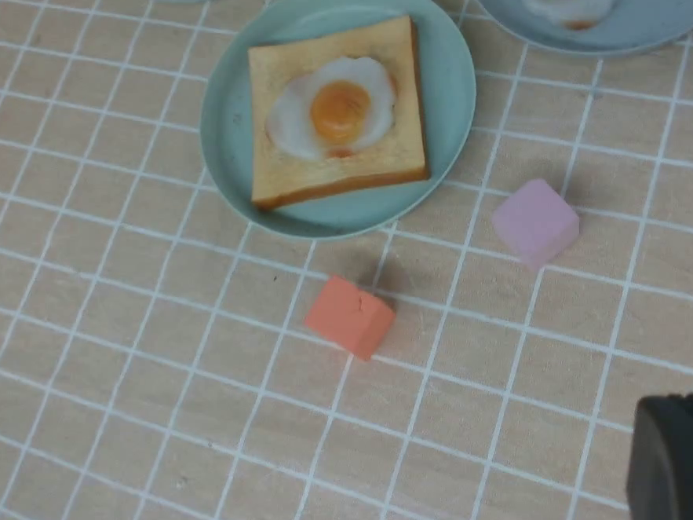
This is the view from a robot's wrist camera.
farther from viewpoint the plate @ (227, 140) vs the surface at (238, 473): plate @ (227, 140)
depth to the surface at (421, 71) (cm): 46.6
depth offset the surface at (158, 45) relative to the surface at (402, 375) (cm): 12.8
the surface at (268, 117) camera depth (cm): 46.5
distance camera to the surface at (363, 42) (cm): 46.9
distance from camera to the surface at (312, 180) (cm): 45.0
